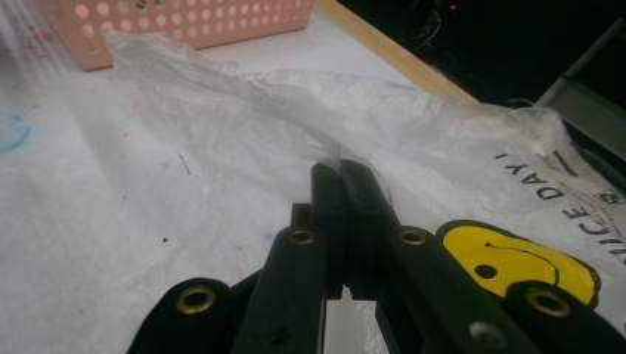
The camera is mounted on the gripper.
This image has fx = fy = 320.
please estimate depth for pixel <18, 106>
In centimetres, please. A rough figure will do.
Pixel <18, 106> sits about 24 centimetres away.
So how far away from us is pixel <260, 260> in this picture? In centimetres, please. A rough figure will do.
21 centimetres, roughly.
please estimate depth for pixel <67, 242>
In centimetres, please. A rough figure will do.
Roughly 19 centimetres from the viewpoint.
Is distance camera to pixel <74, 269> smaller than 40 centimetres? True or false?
true
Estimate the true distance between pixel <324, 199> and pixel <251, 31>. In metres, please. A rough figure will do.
Close to 0.33 metres.
